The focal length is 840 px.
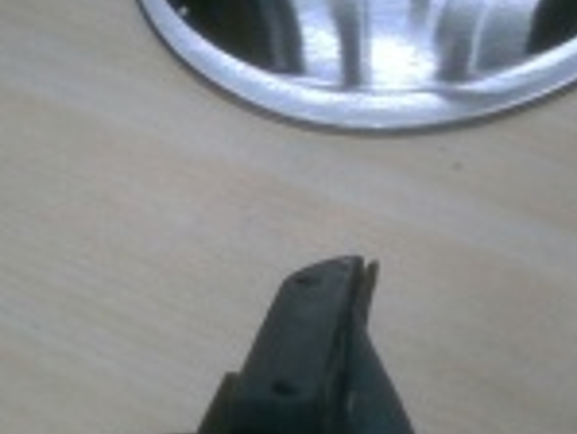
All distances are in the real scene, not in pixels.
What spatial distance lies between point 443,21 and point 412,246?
0.178ft

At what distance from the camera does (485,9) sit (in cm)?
19.0

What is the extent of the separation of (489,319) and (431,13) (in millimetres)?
74

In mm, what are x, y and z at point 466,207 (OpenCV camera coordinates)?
(38, -2, 175)

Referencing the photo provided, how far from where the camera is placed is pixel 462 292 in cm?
16.7

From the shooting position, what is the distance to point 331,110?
0.19 metres

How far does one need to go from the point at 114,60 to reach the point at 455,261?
0.333 ft

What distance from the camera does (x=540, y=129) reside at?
178 millimetres

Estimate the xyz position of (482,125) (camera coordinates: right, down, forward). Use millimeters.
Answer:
(43, -20, 183)

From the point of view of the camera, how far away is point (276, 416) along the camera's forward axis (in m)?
0.07

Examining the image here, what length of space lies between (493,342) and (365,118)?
0.06 m

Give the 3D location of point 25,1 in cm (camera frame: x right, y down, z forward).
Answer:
(-6.7, -5.5, 23.5)

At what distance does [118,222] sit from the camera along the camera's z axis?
0.20 meters

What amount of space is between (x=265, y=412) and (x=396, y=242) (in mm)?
107

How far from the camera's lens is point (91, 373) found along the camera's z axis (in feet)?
0.59

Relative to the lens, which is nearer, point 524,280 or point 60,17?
point 524,280

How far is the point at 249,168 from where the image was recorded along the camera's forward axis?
7.63 inches

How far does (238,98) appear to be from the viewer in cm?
20.0

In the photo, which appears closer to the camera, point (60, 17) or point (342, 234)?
point (342, 234)

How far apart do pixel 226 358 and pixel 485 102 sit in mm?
77
